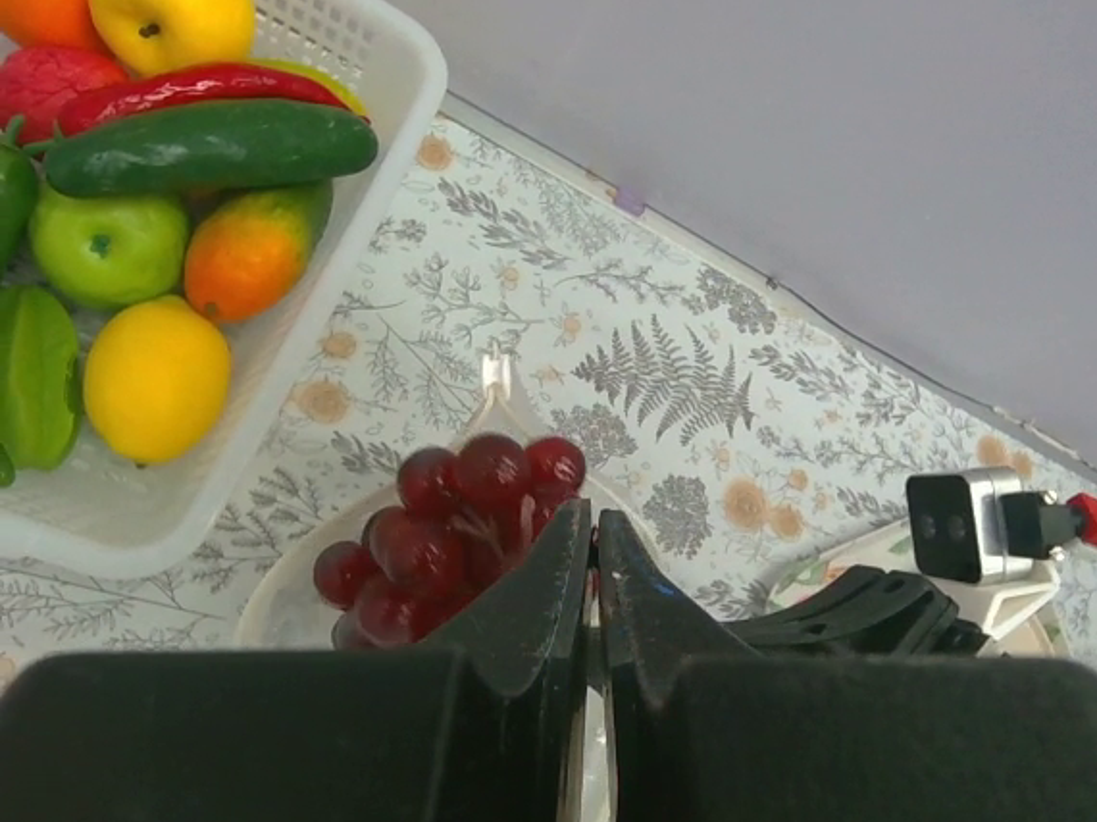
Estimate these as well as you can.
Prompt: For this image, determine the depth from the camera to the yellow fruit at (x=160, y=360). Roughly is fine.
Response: The depth is 38 cm.

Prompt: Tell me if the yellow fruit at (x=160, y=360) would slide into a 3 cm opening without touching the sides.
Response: no

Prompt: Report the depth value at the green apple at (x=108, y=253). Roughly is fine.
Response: The depth is 38 cm.

